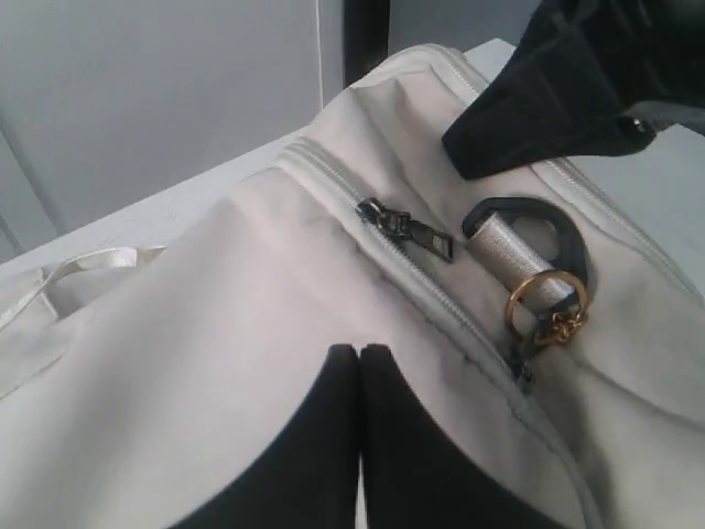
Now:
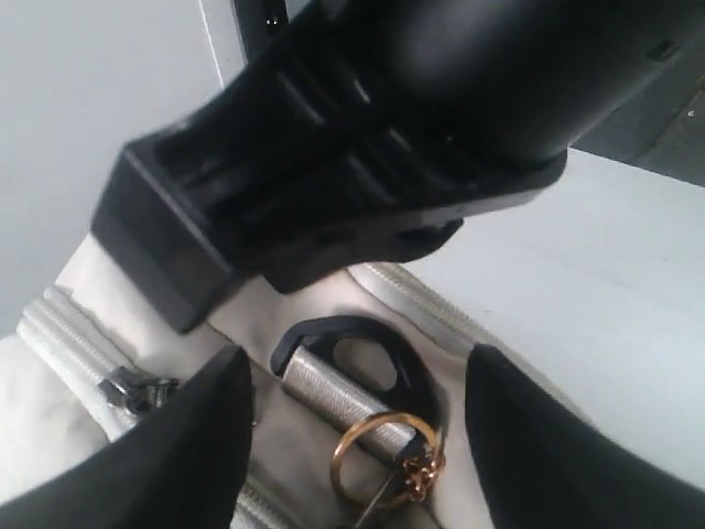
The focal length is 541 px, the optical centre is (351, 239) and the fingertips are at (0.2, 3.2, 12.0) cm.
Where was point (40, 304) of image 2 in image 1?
[300, 147]
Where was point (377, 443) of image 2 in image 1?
[539, 296]
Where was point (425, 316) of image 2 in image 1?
[592, 208]
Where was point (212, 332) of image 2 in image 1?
[419, 192]
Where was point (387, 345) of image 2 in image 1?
[557, 225]
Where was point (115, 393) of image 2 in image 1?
[371, 212]
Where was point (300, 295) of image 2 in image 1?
[483, 181]
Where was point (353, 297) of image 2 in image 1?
[532, 186]
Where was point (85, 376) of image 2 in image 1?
[343, 199]
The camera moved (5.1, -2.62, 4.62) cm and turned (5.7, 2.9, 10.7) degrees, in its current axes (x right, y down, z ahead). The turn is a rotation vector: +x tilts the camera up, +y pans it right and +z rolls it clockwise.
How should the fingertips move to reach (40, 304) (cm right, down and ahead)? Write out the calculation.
Match in image 1: (300, 147)
Lens distortion: small
Without the rotation = (300, 147) rotated by (-5.7, -2.9, -10.7) degrees = (262, 214)
Parallax in x = 262 - 40 = 222 px
Pixels from centre = 262 - 351 = -89 px
Depth = (focal length * move right - pixels from centre * move ahead) / parallax = (541 * 5.1 - (-89) * 4.62) / 222 = (2759.1 - (-411.18)) / 222 = 3170.28 / 222 = 14.3 cm
Right of the camera = (x - centre x) * depth / focal length = (40 - 351) * 14.3 / 541 = -8.2 cm
Down from the camera = (y - centre y) * depth / focal length = (304 - 239) * 14.3 / 541 = 1.7 cm
From the fingertips = (right, down, depth) - fingertips = (-8.2, 1.7, 14.3) - (0.2, 3.2, 12.0) = (-8.4, -1.5, 2.3) cm
Between the fingers? no
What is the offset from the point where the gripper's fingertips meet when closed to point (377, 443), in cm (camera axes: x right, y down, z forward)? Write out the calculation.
Match in image 1: (539, 296)
Lens distortion: small
Without the rotation = (539, 296) rotated by (-5.7, -2.9, -10.7) degrees = (523, 316)
Parallax in x = 523 - 377 = 146 px
Pixels from centre = 523 - 351 = 172 px
Depth = (focal length * move right - pixels from centre * move ahead) / parallax = (541 * 5.1 - 172 * 4.62) / 146 = (2759.1 - 794.64) / 146 = 1964.46 / 146 = 13.5 cm
Right of the camera = (x - centre x) * depth / focal length = (377 - 351) * 13.5 / 541 = 0.6 cm
Down from the camera = (y - centre y) * depth / focal length = (443 - 239) * 13.5 / 541 = 5.1 cm
From the fingertips = (right, down, depth) - fingertips = (0.6, 5.1, 13.5) - (0.2, 3.2, 12.0) = (0.4, 1.9, 1.5) cm
Between the fingers? no
